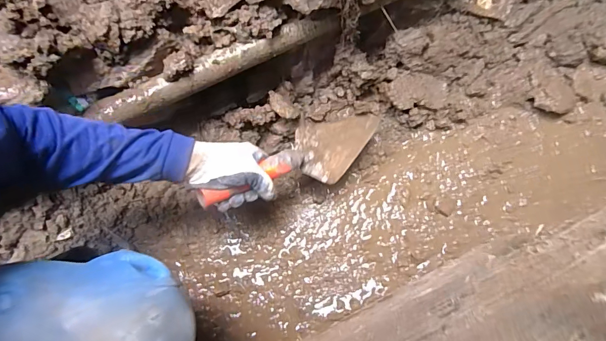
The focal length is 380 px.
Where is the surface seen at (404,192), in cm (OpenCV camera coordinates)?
(19.4, 4.1, 73.6)

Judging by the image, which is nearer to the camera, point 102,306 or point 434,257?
point 102,306

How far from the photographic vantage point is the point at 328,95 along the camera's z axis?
749 millimetres

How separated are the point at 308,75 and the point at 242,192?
29.0 centimetres

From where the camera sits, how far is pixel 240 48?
586 millimetres

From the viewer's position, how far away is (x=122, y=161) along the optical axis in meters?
0.454

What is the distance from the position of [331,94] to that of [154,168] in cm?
39.6

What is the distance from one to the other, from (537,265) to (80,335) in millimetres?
403

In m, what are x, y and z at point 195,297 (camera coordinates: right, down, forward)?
(-0.189, 0.224, 0.673)

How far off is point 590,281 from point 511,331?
3.06 inches

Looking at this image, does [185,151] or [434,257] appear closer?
[185,151]

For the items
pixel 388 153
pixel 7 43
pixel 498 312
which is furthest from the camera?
pixel 388 153

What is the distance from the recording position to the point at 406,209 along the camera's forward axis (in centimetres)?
72.9

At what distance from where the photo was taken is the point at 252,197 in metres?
0.550

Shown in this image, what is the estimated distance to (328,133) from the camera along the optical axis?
2.225 feet

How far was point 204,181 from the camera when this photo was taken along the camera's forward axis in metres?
0.498

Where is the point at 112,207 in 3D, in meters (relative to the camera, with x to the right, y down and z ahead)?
(-0.338, 0.065, 0.668)

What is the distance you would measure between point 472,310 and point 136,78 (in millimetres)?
528

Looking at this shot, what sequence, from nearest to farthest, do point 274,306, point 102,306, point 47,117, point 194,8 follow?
point 102,306, point 47,117, point 194,8, point 274,306

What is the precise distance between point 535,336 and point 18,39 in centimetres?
59.9

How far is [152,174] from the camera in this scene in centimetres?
47.6

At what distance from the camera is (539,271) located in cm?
36.2

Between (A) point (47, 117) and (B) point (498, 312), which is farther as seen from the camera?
(A) point (47, 117)
